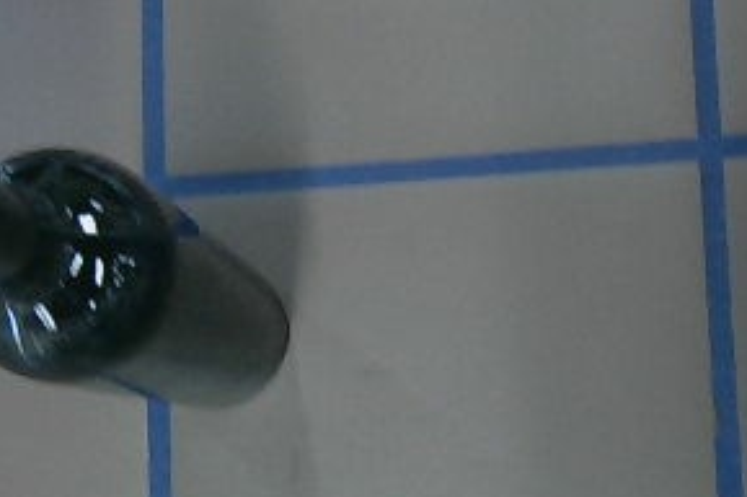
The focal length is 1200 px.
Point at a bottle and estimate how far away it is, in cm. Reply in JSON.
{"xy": [76, 275], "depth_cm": 33.9}
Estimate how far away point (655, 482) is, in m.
0.491
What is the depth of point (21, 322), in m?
0.339
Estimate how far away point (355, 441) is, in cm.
50.7
